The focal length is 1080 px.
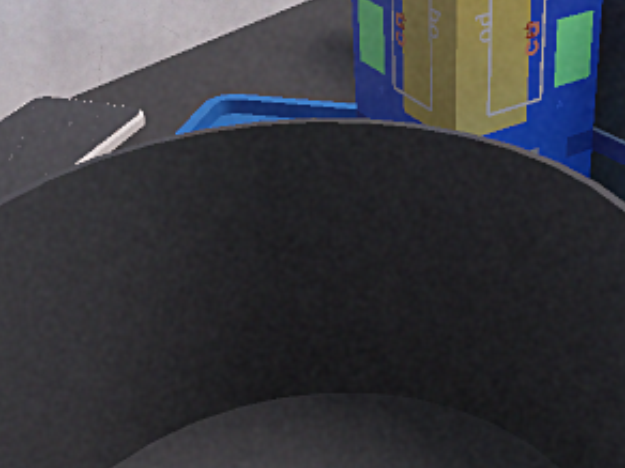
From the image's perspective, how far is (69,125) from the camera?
614 millimetres

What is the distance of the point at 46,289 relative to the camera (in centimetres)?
34.3

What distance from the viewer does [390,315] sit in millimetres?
389

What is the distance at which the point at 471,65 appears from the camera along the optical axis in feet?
1.272

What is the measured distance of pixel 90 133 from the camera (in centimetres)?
60.3

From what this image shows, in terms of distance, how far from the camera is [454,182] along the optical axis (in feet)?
1.152

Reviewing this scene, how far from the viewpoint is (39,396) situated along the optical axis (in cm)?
35.2

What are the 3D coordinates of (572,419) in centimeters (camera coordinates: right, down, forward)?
(8.6, 6.2, 35.2)

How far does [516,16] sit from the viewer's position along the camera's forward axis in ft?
1.273

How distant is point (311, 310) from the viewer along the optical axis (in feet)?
1.289
